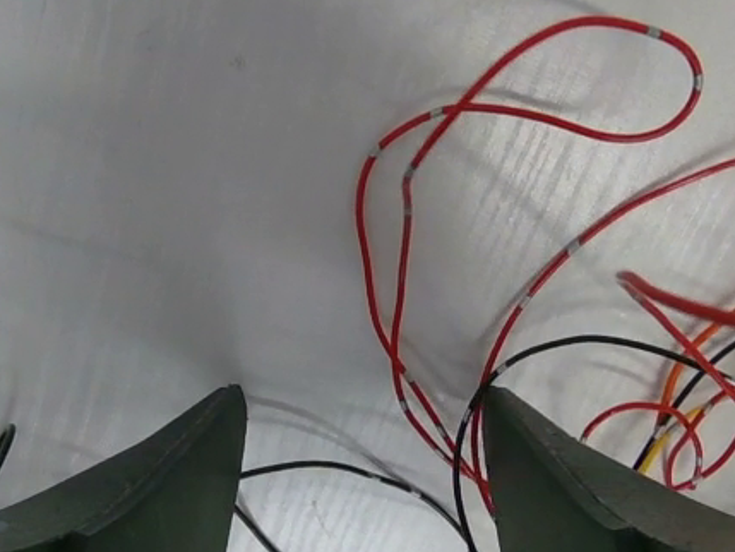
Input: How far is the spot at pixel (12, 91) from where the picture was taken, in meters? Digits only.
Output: 0.129
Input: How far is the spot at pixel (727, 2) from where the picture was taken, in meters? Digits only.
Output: 0.130
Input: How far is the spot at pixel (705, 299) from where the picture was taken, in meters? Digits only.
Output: 0.152
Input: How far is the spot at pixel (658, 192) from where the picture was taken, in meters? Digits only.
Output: 0.143
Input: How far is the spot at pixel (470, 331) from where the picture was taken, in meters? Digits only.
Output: 0.152
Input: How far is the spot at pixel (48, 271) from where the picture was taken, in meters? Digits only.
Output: 0.142
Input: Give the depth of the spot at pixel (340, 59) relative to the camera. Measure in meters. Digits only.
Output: 0.130
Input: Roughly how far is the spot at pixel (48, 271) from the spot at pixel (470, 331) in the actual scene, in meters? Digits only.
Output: 0.093
